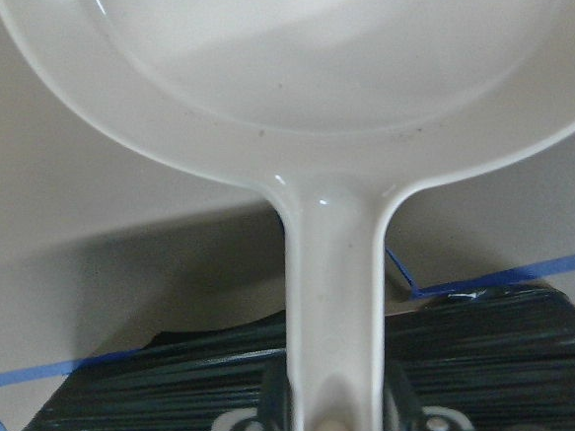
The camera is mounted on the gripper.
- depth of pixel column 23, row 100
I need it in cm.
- About 22.5 cm.
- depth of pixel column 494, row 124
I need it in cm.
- About 16.6 cm.
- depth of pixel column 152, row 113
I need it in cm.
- About 17.0 cm.
